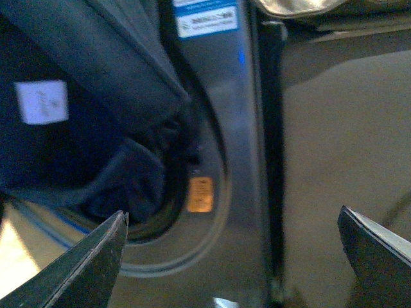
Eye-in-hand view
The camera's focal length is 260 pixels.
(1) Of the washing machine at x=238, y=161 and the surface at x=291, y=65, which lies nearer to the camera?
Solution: The surface at x=291, y=65
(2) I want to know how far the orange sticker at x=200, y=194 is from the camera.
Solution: About 37.0 cm
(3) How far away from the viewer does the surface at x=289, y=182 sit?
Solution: About 33.8 cm
